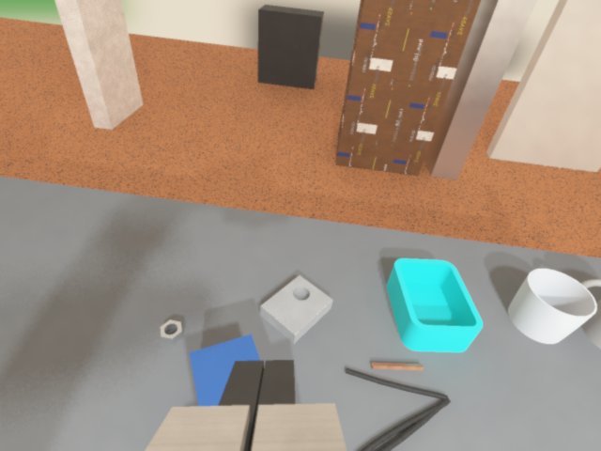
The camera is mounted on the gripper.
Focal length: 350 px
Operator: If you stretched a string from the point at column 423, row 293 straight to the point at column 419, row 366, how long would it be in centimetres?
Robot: 13 cm
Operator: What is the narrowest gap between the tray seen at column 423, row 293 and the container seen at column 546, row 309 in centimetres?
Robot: 8 cm
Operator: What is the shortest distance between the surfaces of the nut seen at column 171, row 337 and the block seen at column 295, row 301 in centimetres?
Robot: 11 cm
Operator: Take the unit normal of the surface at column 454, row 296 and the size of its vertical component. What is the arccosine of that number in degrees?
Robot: 90 degrees
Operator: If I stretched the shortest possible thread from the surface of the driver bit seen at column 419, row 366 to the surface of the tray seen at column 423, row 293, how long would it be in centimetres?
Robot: 2 cm
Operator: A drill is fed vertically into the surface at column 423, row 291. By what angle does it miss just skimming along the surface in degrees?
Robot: 90 degrees
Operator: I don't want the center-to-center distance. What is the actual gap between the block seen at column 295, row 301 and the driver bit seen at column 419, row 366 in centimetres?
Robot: 9 cm
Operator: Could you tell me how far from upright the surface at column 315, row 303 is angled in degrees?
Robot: 90 degrees
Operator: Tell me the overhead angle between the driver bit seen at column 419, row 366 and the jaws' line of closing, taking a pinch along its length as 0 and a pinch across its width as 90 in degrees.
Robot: 1 degree
